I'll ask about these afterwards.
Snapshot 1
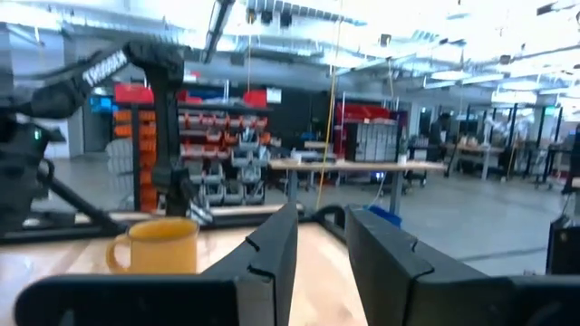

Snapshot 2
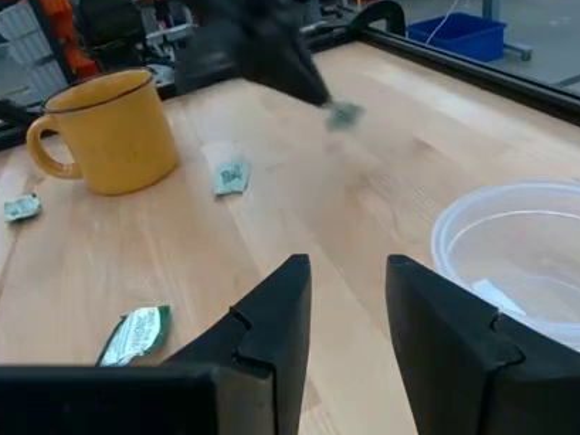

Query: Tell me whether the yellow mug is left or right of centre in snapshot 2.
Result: left
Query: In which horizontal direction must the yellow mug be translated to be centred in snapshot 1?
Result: right
